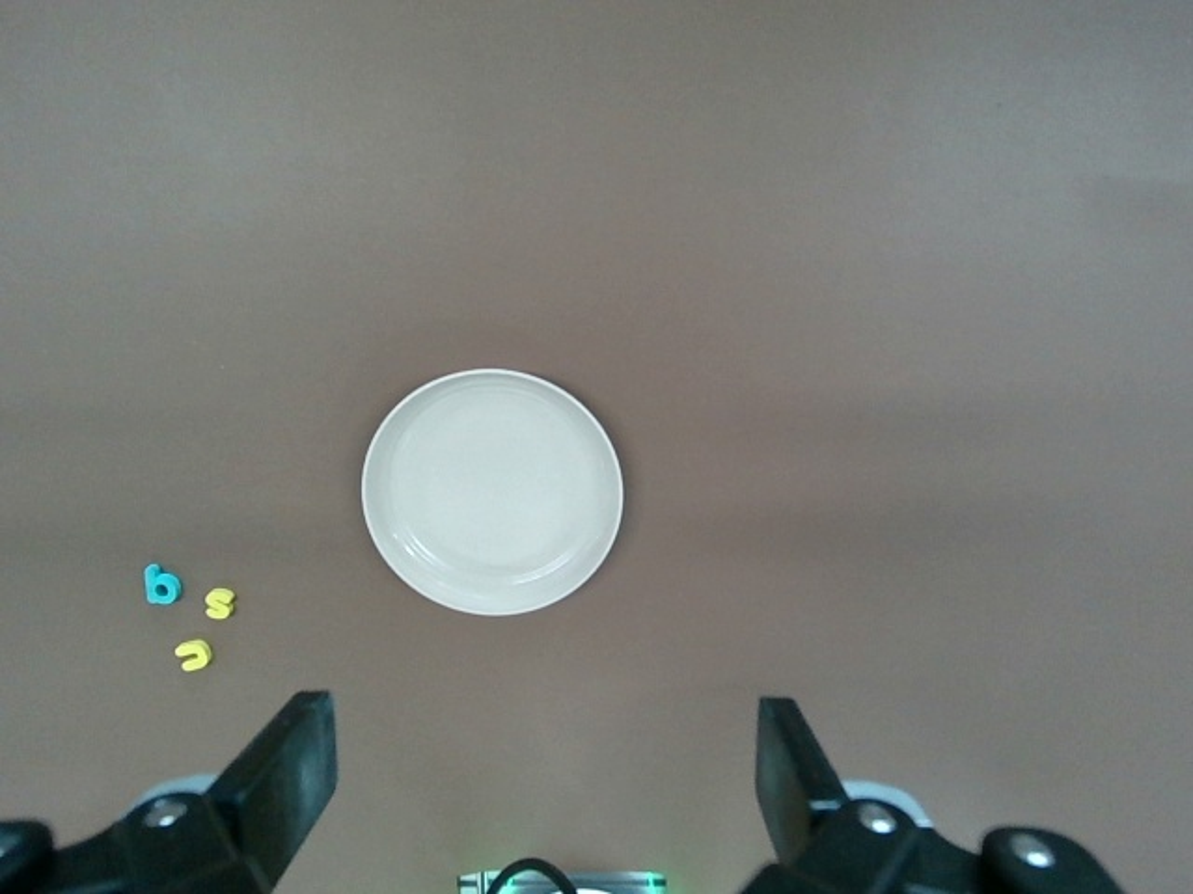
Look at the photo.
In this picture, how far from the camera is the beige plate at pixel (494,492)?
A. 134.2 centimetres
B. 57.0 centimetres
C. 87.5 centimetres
B.
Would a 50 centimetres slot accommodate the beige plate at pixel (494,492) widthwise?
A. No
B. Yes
B.
